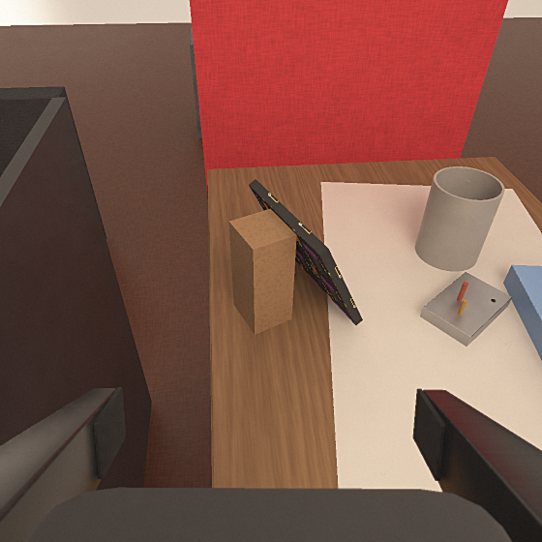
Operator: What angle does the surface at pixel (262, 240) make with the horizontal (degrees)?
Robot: 1
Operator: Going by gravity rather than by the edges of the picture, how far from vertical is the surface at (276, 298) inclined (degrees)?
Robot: 0
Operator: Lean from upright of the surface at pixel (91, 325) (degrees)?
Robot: 0
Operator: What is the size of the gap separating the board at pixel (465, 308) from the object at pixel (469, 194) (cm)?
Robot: 2
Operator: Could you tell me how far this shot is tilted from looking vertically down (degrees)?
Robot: 49
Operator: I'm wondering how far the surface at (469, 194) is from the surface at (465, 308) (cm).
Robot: 17
